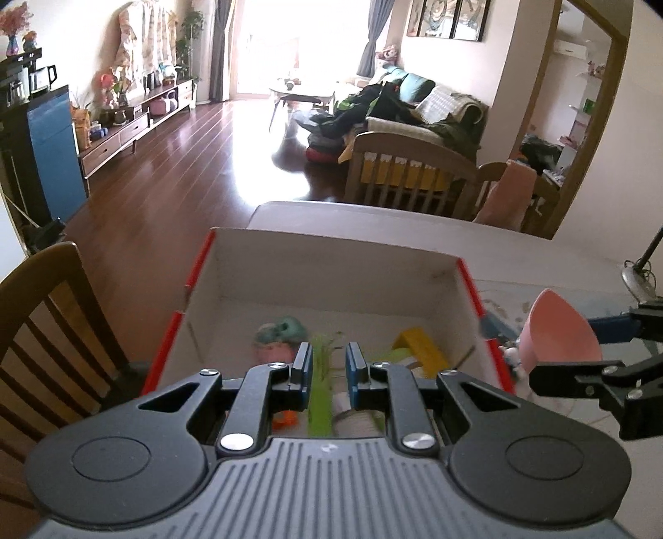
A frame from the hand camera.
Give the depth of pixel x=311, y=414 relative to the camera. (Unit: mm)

261 mm

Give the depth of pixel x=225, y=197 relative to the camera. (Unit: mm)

2007 mm

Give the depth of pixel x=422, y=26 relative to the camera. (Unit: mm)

2671 mm

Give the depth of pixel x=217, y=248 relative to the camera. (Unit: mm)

324 mm

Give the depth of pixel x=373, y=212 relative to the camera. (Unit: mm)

584 mm

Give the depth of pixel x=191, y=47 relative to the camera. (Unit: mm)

3013 mm

